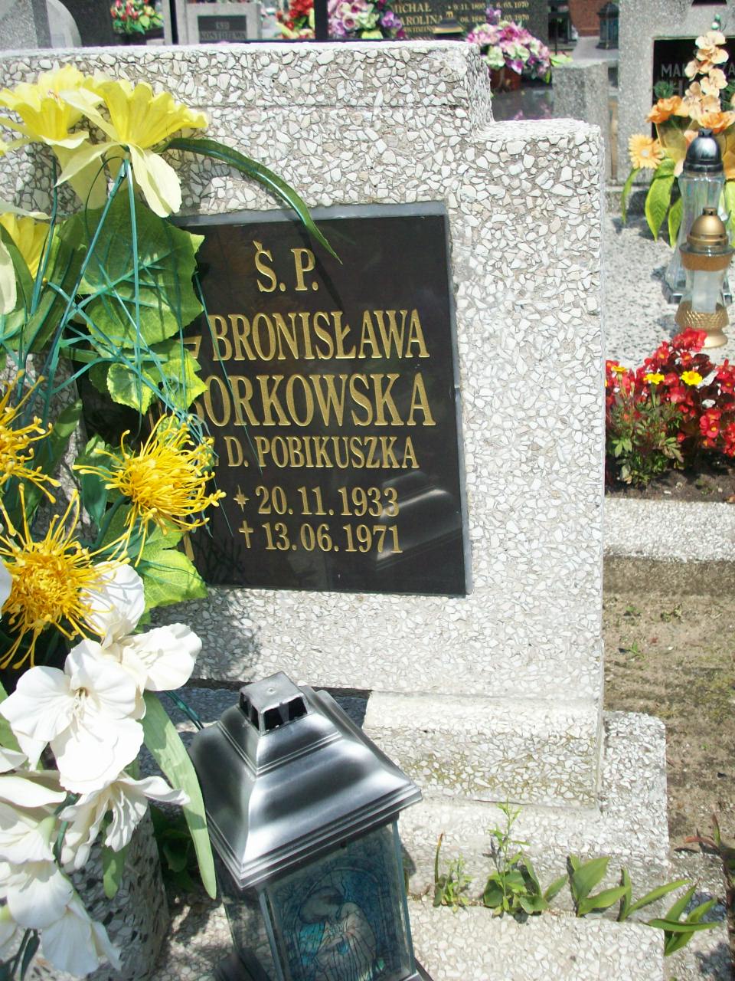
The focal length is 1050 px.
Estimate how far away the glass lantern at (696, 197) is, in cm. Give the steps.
Opposite edges: (704, 130), (679, 302)
Real span ~ 38.4 cm
Span in the image = sqrt((704 - 679)**2 + (302 - 130)**2) = 174 px
Depth = focal length * real span / span in the image = 1050 * 38.4 / 174 = 231.7 cm
